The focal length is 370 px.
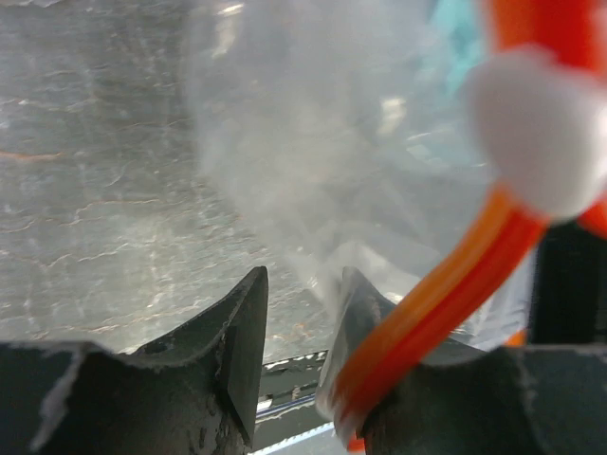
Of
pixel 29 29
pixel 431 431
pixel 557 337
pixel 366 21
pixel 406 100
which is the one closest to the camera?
pixel 431 431

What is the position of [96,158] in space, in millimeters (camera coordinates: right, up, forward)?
(-127, 41, 219)

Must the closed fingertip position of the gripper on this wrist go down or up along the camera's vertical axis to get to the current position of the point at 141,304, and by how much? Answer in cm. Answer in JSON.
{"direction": "down", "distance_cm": 3.8}

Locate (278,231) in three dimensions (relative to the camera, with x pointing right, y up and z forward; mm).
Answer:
(-27, -4, 318)

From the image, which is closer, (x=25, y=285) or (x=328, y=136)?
(x=25, y=285)

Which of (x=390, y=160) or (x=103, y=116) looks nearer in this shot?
(x=103, y=116)

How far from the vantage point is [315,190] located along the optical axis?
32.5 centimetres

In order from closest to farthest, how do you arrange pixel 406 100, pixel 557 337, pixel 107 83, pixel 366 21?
pixel 557 337 < pixel 107 83 < pixel 366 21 < pixel 406 100

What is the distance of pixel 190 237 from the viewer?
0.893 ft

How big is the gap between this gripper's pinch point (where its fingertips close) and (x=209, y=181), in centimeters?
14.5

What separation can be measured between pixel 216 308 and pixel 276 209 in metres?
0.212

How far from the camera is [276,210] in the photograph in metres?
0.308

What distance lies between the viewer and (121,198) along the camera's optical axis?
0.235 m

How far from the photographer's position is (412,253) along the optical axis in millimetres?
445

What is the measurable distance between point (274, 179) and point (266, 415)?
0.839ft

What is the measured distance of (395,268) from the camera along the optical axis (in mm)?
437

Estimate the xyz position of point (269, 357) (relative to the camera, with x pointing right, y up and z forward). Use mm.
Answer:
(-39, -130, 367)

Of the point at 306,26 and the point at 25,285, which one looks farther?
the point at 306,26

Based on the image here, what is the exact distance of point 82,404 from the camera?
3.4 cm

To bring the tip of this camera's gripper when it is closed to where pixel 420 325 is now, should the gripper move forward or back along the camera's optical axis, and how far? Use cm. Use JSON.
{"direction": "back", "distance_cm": 7.8}

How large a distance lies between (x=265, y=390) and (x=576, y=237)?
0.328 metres

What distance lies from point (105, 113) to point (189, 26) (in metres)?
0.073

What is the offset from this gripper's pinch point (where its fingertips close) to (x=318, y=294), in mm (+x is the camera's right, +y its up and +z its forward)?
(11, -49, 226)

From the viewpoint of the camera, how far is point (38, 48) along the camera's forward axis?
0.187 m

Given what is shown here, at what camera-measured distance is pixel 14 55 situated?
0.599ft

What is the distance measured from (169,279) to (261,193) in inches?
3.73
